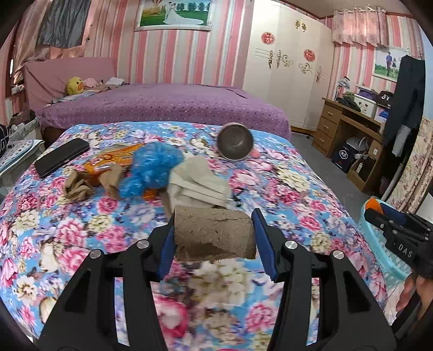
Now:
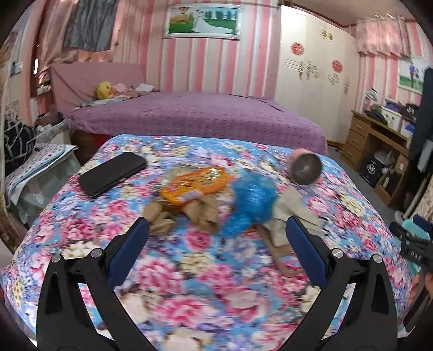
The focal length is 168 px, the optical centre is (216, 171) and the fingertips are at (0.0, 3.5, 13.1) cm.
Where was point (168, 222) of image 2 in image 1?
[82, 188]
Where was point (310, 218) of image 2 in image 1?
[213, 185]
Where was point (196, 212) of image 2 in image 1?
[106, 180]
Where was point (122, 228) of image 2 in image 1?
[57, 198]
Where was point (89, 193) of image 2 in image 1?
[40, 174]
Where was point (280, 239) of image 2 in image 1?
[175, 205]
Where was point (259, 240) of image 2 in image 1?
[160, 207]
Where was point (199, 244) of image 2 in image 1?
[107, 208]
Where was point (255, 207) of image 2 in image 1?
[145, 169]
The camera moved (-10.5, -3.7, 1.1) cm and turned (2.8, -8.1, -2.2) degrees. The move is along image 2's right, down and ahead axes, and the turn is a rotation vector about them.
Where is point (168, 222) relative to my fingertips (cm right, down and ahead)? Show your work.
Match in image 1: (82, 188)
Lens distortion: too large to triangulate
Depth ≈ 19.7 cm
Right of the camera ≈ -6.0 cm
Down from the camera ≈ 6.3 cm
From the fingertips = (right, down, depth) - fingertips = (-6.0, 6.3, 19.7) - (0.0, 3.5, 13.1) = (-6.0, 2.8, 6.6) cm
Between the fingers? no
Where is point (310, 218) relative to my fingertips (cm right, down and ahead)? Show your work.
Match in image 1: (213, 185)
Lens distortion: too large to triangulate
Depth ≈ 19.8 cm
Right of the camera ≈ 13.0 cm
Down from the camera ≈ 6.5 cm
From the fingertips = (right, down, depth) - fingertips = (13.0, 6.5, 19.8) - (0.0, 3.5, 13.1) = (13.0, 3.0, 6.7) cm
Between the fingers? no
